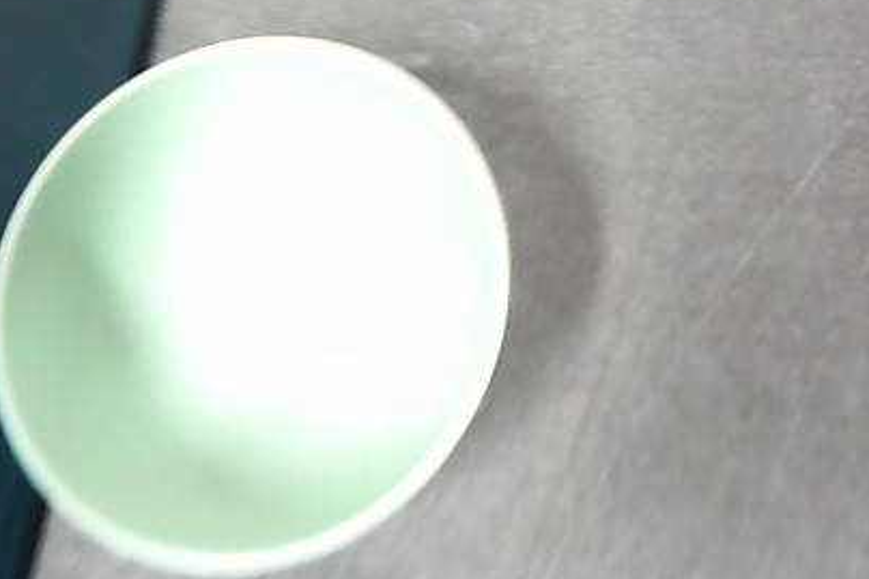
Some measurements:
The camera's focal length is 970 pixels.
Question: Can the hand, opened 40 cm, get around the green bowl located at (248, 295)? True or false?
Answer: True.

